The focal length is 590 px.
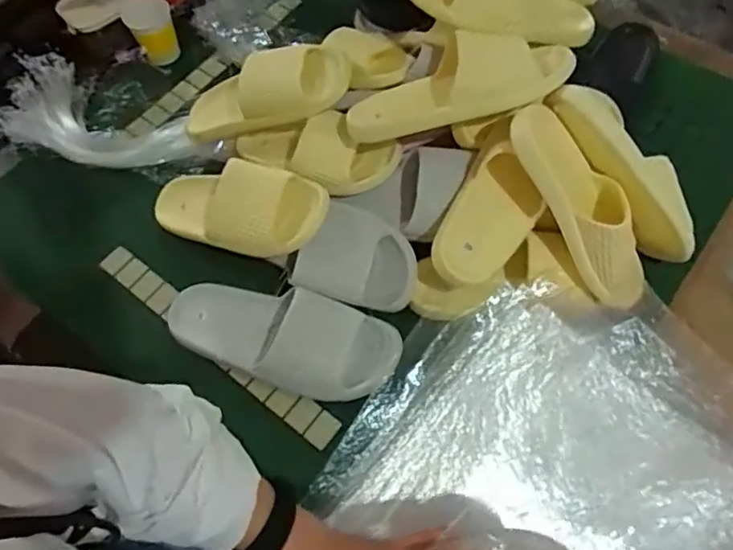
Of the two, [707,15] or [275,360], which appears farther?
[707,15]

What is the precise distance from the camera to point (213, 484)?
1.338ft

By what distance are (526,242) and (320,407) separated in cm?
30.5

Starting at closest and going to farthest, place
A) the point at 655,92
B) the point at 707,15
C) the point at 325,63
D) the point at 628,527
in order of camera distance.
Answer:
1. the point at 628,527
2. the point at 325,63
3. the point at 655,92
4. the point at 707,15

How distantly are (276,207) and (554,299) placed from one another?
0.342 metres

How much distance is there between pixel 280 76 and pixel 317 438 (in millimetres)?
431

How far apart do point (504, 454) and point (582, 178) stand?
0.318 meters

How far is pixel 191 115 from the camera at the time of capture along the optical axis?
80.6 centimetres

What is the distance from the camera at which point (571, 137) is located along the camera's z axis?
2.136 feet

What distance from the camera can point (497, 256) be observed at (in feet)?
2.192

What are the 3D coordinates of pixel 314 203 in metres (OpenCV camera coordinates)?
(-0.062, -0.086, 0.701)

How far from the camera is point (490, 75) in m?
0.637

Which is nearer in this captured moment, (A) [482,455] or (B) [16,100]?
(A) [482,455]

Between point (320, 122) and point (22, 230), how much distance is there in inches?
17.40

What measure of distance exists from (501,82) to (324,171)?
0.254 metres

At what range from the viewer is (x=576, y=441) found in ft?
2.062

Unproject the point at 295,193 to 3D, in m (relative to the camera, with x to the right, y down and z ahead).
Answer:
(-0.085, -0.097, 0.699)

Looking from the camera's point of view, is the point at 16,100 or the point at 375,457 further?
the point at 16,100

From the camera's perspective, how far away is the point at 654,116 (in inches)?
33.01

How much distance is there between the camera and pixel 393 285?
69.8 centimetres

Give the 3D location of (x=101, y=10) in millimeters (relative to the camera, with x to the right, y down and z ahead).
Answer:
(-387, -386, 859)

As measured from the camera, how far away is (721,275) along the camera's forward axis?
0.709m

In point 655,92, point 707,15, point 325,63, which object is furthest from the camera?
point 707,15
